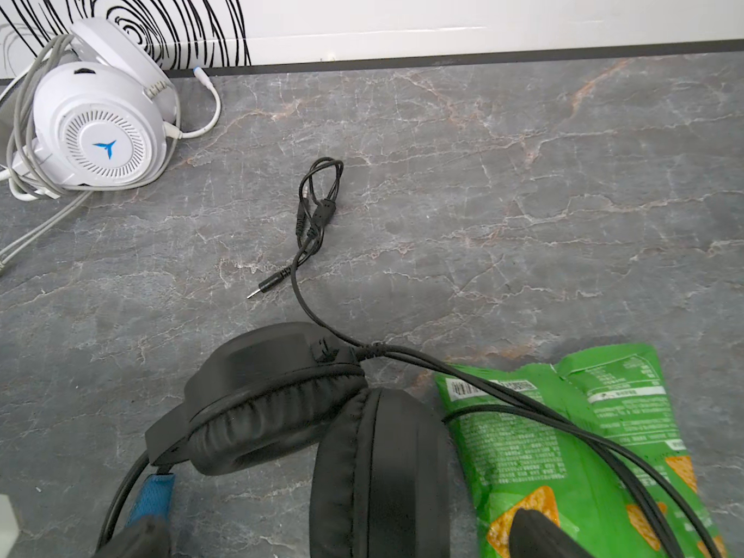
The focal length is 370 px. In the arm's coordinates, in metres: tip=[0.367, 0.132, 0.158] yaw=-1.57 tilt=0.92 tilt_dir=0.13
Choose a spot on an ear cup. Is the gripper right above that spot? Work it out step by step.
Ear cup: pixel (351, 455)
Where the gripper would land: (355, 521)
Gap right in the picture ≈ -0.001 m
Gap up in the picture ≈ 0.023 m
Picture right, in the arm's axes = (cos(yaw), sin(yaw)) = (cos(-1.57), sin(-1.57)) = (0.001, -1.000)
Picture up, in the arm's axes = (-sin(yaw), cos(yaw)) = (1.000, 0.001)
Move = gap right × picture right + gap up × picture up = -0.001 × (0.001, -1.000) + 0.023 × (1.000, 0.001) = (0.023, 0.001) m
Target = tip + move = (0.367, 0.132) + (0.023, 0.001) = (0.390, 0.133) m
Distance to move = √(0.023² + 0.001²) = 0.023 m
Lined up (within 0.02 m)? 0.023 ≥ 0.02, so no
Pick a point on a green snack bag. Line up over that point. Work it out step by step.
Green snack bag: pixel (529, 466)
Where the gripper would land: (355, 521)
Gap right in the picture ≈ 0.085 m
Gap up in the picture ≈ 0.022 m
Picture right, in the arm's axes = (cos(yaw), sin(yaw)) = (cos(-1.57), sin(-1.57)) = (0.001, -1.000)
Picture up, in the arm's axes = (-sin(yaw), cos(yaw)) = (1.000, 0.001)
Move = gap right × picture right + gap up × picture up = 0.085 × (0.001, -1.000) + 0.022 × (1.000, 0.001) = (0.022, -0.085) m
Target = tip + move = (0.367, 0.132) + (0.022, -0.085) = (0.389, 0.047) m
Distance to move = √(0.022² + (-0.085)²) = 0.088 m
Lined up already (within 0.02 m)? 0.088 ≥ 0.02, so no
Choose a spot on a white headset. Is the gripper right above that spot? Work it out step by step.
White headset: pixel (83, 117)
Where the gripper would land: (355, 521)
Gap right in the picture ≈ -0.218 m
Gap up in the picture ≈ 0.274 m
Picture right, in the arm's axes = (cos(yaw), sin(yaw)) = (cos(-1.57), sin(-1.57)) = (0.001, -1.000)
Picture up, in the arm's axes = (-sin(yaw), cos(yaw)) = (1.000, 0.001)
Move = gap right × picture right + gap up × picture up = -0.218 × (0.001, -1.000) + 0.274 × (1.000, 0.001) = (0.274, 0.218) m
Target = tip + move = (0.367, 0.132) + (0.274, 0.218) = (0.641, 0.350) m
Distance to move = √(0.274² + 0.218²) = 0.350 m
Lined up (within 0.02 m)? 0.350 ≥ 0.02, so no
